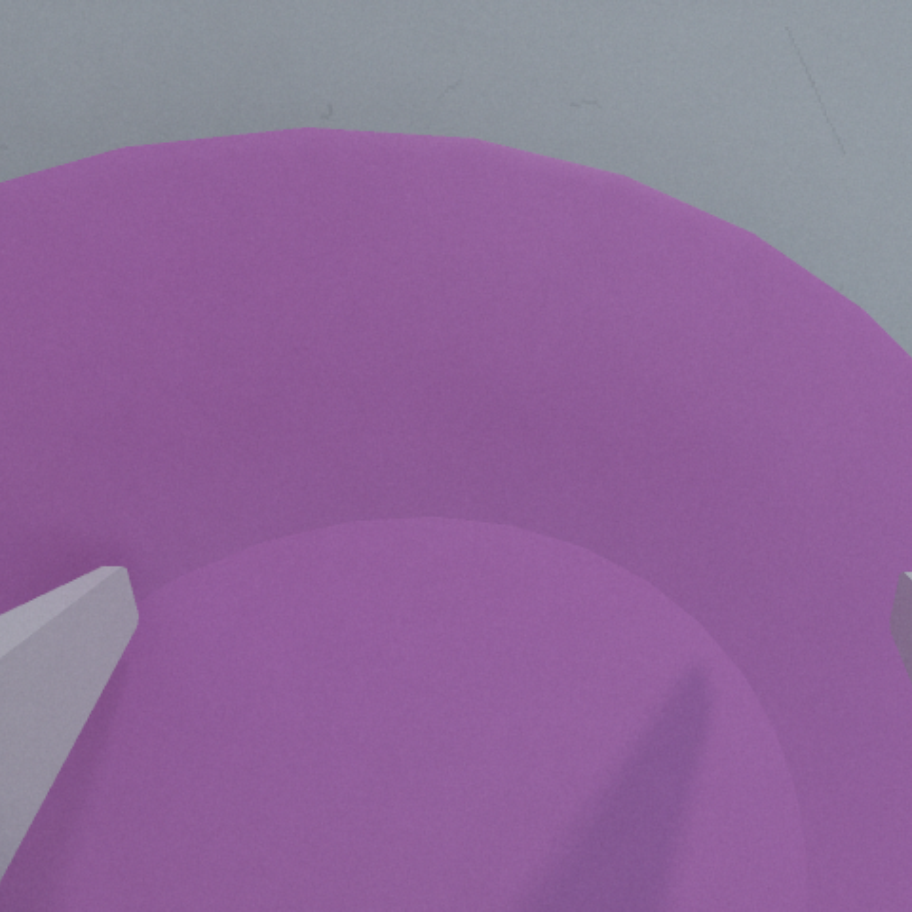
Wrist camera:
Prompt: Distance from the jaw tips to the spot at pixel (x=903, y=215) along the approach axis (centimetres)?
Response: 6.2 centimetres or so.

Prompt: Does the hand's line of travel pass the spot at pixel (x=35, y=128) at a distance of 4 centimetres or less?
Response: no

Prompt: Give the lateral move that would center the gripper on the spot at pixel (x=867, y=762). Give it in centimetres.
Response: 5.8 centimetres right, roughly.

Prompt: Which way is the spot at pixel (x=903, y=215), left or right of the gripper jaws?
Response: Easy: right.

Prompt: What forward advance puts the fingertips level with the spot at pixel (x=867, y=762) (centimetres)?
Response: 1.7 centimetres more.

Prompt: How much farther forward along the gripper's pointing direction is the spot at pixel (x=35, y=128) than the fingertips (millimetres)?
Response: Still 27 millimetres.

